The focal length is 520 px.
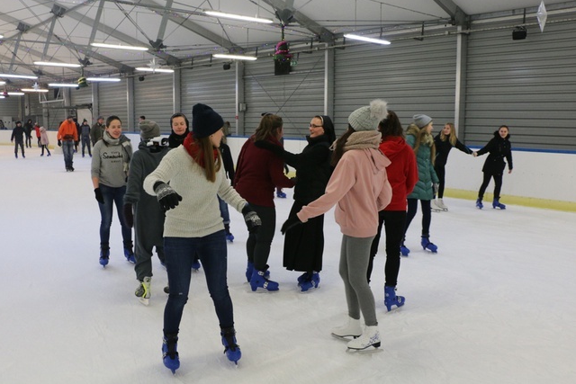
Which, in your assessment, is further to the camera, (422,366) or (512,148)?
(512,148)

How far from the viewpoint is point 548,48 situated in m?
10.9

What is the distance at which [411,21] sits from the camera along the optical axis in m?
12.8

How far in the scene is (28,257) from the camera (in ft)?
16.2

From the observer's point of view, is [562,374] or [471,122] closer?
[562,374]

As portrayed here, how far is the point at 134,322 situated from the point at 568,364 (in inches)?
99.9

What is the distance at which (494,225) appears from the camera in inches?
273

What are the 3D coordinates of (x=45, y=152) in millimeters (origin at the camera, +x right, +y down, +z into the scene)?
(-9863, -1609, 21091)

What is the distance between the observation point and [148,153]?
3.75 meters

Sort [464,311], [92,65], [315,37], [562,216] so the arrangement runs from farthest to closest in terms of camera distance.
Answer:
[92,65]
[315,37]
[562,216]
[464,311]

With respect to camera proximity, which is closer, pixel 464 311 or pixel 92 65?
pixel 464 311

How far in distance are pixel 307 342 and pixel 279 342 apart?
6.5 inches

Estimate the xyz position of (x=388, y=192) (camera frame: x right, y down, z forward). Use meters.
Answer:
(0.57, 0.00, 2.97)

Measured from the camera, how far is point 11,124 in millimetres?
31750

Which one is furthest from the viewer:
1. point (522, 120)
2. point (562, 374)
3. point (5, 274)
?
point (522, 120)

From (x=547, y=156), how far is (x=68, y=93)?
2585 centimetres

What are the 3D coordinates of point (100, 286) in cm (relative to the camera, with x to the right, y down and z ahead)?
(-148, 74, 408)

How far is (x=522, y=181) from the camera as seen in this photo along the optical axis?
28.4ft

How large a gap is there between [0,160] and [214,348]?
1654cm

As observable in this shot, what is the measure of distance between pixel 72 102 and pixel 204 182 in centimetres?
2836

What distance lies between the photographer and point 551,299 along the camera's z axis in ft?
12.8

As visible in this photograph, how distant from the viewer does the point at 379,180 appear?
2.89 meters

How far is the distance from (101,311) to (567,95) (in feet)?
34.2
